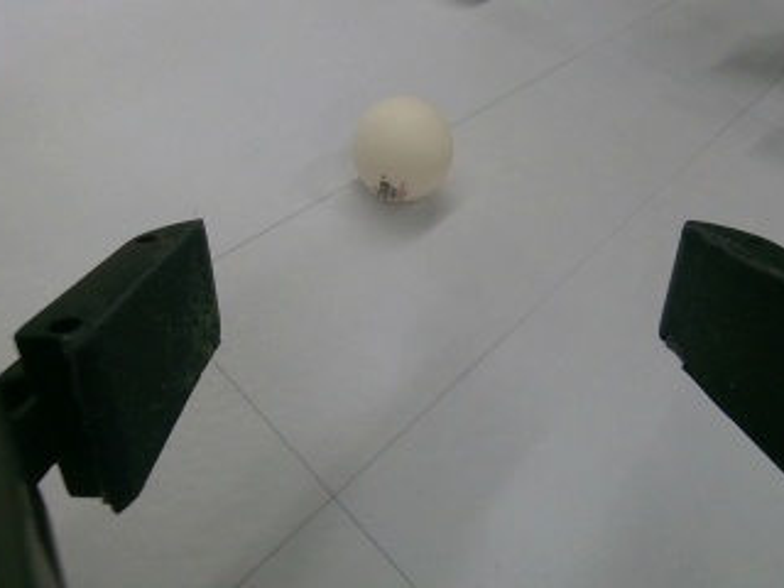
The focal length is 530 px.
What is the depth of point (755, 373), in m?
0.077
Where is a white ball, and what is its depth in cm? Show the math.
Location: (405, 140)
Edges: (403, 96), (403, 199)
Span in the image = 199 − 96 = 103 px
Real span ≈ 3.8 cm
Distance from the camera = focal length × real span ÷ span in the image = 530 × 3.8 ÷ 103 = 19.6 cm
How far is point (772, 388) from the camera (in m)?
0.074
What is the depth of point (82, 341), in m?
0.062
